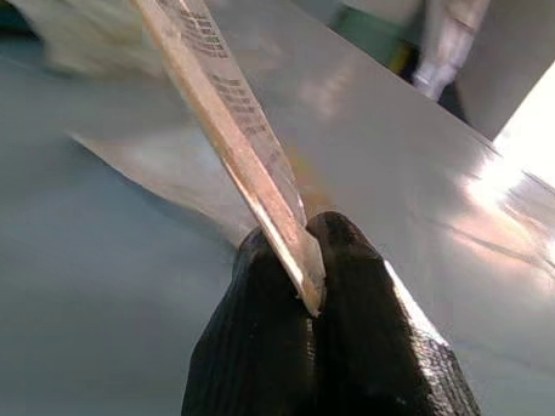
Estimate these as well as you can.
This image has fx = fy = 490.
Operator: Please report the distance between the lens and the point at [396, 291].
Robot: 3 inches
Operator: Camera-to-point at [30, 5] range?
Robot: 9 inches
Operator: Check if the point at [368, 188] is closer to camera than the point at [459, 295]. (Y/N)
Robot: N
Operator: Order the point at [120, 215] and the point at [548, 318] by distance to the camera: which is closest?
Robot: the point at [120, 215]
